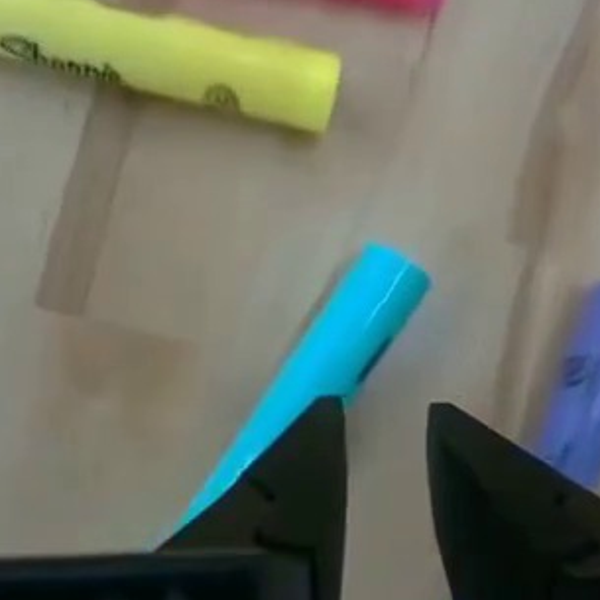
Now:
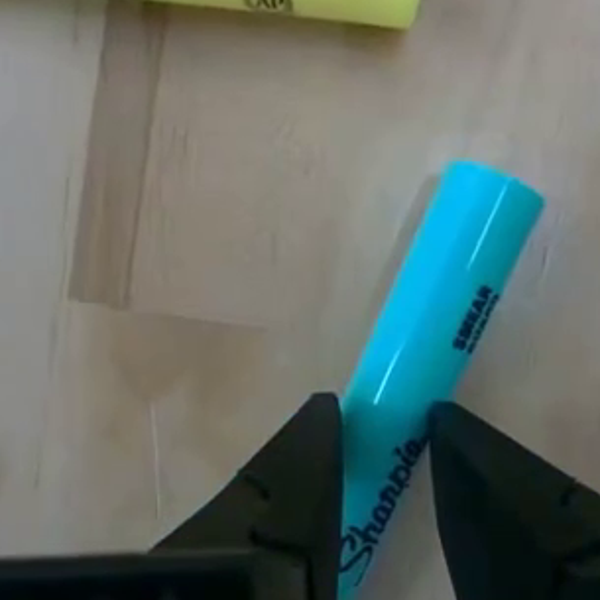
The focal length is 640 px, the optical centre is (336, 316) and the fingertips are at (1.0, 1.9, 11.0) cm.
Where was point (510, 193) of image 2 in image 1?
[408, 272]
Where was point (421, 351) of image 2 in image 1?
[332, 380]
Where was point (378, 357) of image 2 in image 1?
[294, 382]
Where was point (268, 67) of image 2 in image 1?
[215, 150]
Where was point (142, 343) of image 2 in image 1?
[91, 347]
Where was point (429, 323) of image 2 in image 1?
[339, 360]
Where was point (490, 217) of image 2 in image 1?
[391, 287]
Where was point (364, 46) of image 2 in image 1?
[290, 142]
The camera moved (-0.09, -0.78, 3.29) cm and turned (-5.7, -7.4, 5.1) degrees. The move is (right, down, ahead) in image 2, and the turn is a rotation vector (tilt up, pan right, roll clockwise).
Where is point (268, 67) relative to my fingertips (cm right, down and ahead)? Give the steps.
Same point in image 1: (215, 150)
Lens distortion: small
Corrected for the turn = (215, 150) rotated by (5.7, 7.4, -5.1) degrees = (279, 92)
Disparity in y = 92 - 67 = 25 px
Pixels from centre = 92 - 316 = -224 px
Depth = (focal length * move down - pixels from centre * move ahead) / disparity = (640 * (-0.78) - (-224) * 3.29) / 25 = (-499.2 - (-736.96)) / 25 = 237.76 / 25 = 9.5 cm
Right of the camera = (x - centre x) * depth / focal length = (268 - 336) * 9.5 / 640 = -1.0 cm
Down from the camera = (y - centre y) * depth / focal length = (67 - 316) * 9.5 / 640 = -3.7 cm
From the fingertips = (right, down, depth) - fingertips = (-1.0, -3.7, 9.5) - (1.0, 1.9, 11.0) = (-2.0, -5.6, -1.5) cm
Between the fingers? no
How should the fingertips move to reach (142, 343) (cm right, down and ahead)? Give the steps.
Same point in image 1: (91, 347)
Lens distortion: small
Corrected for the turn = (91, 347) rotated by (5.7, 7.4, -5.1) degrees = (183, 301)
Disparity in y = 301 - 343 = -42 px
Pixels from centre = 301 - 316 = -15 px
Depth = (focal length * move down - pixels from centre * move ahead) / disparity = (640 * (-0.78) - (-15) * 3.29) / (-42) = (-499.2 - (-49.35)) / (-42) = -449.85 / (-42) = 10.7 cm
Right of the camera = (x - centre x) * depth / focal length = (142 - 336) * 10.7 / 640 = -3.2 cm
Down from the camera = (y - centre y) * depth / focal length = (343 - 316) * 10.7 / 640 = 0.5 cm
From the fingertips = (right, down, depth) - fingertips = (-3.2, 0.5, 10.7) - (1.0, 1.9, 11.0) = (-4.2, -1.4, -0.3) cm
Between the fingers? maybe
